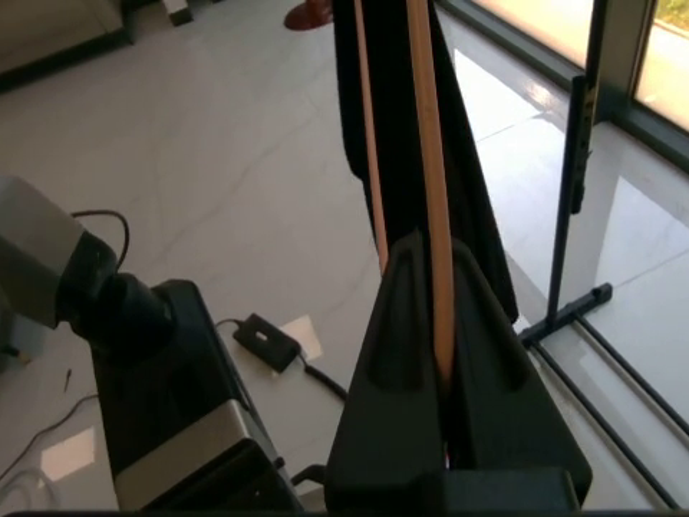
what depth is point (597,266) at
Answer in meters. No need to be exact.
1.01 m
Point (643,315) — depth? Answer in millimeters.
915 mm
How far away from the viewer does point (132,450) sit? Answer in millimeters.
443 mm
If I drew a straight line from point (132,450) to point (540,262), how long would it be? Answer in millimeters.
940 mm
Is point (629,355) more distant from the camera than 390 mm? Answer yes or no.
yes
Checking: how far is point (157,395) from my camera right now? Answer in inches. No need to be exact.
18 in
